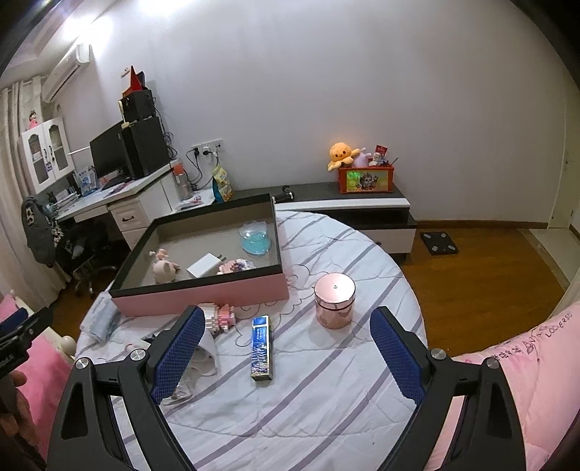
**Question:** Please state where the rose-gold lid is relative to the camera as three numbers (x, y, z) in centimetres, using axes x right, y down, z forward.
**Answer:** (5.3, 4.3, 23.3)

